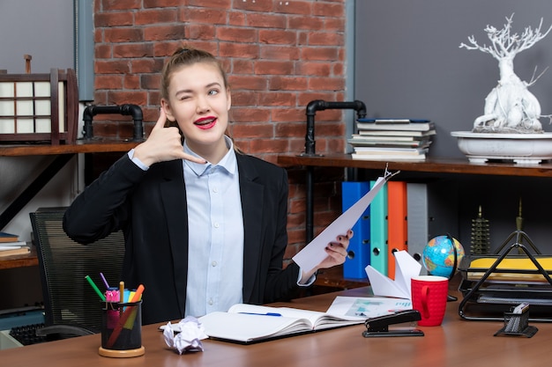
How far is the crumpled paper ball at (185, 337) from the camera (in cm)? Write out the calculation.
Edges: (163, 335), (208, 336)
Actual size parallel to the image plane ≈ 9.0 cm
Size in the image = √((208 - 163)² + (336 - 335)²) = 45 px
Focal length ≈ 890 px
Distance = focal length × actual size / size in the image = 890 × 9.0 / 45 = 178.0 cm
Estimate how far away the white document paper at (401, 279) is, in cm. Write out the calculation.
Edges: (364, 269), (421, 269)
Actual size parallel to the image plane ≈ 15.2 cm
Size in the image = 421 - 364 = 57 px
Distance = focal length × actual size / size in the image = 890 × 15.2 / 57 = 237.3 cm
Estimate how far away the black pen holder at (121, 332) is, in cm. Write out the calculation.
Edges: (121, 302), (121, 357)
Actual size parallel to the image plane ≈ 11.1 cm
Size in the image = 357 - 302 = 55 px
Distance = focal length × actual size / size in the image = 890 × 11.1 / 55 = 179.6 cm
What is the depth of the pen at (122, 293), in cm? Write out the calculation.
Edges: (121, 281), (121, 303)
Actual size parallel to the image plane ≈ 4.5 cm
Size in the image = 303 - 281 = 22 px
Distance = focal length × actual size / size in the image = 890 × 4.5 / 22 = 182.0 cm
